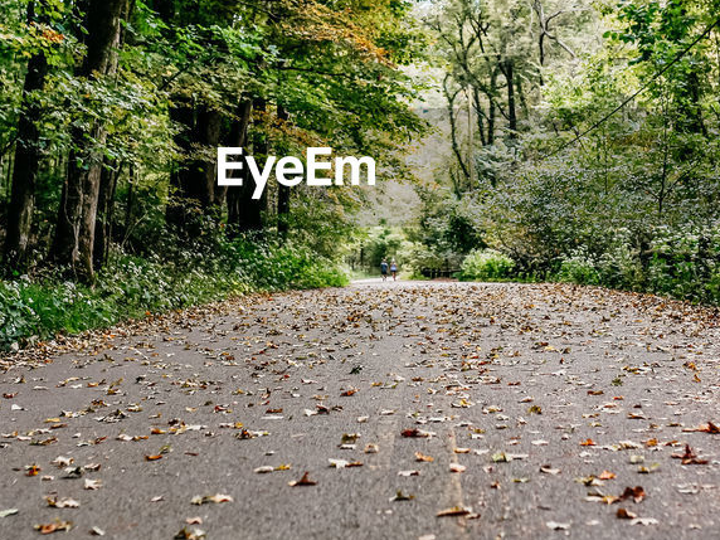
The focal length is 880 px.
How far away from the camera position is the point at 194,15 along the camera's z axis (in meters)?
17.2

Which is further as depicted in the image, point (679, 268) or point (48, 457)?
point (679, 268)

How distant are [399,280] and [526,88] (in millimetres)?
11134

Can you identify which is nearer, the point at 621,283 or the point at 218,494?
the point at 218,494

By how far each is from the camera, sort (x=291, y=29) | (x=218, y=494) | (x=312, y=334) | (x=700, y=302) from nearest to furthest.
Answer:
(x=218, y=494) → (x=312, y=334) → (x=700, y=302) → (x=291, y=29)

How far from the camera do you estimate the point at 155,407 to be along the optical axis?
6705 millimetres

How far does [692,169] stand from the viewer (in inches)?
636

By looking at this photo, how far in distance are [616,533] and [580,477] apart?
80cm

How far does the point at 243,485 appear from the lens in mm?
4600

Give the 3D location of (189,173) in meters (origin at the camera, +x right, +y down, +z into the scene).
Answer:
(-3.99, -2.33, 20.90)

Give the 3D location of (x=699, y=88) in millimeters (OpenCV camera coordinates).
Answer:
(8129, -4330, 20158)

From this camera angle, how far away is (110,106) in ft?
37.0

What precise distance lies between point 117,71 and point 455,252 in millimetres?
24211

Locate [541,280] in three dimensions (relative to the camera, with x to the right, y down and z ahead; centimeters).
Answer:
(504, 24, 2411)

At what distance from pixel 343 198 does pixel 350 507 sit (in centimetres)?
2178

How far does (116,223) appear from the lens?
1816cm

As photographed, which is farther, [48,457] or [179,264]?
[179,264]

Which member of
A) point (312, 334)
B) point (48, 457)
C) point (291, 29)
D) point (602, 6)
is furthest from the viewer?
point (602, 6)

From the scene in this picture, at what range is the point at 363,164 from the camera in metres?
22.7

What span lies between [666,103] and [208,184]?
34.8 ft

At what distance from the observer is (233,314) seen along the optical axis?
13657 millimetres

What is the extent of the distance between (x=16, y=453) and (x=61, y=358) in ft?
12.7

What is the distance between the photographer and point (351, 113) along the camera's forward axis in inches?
774
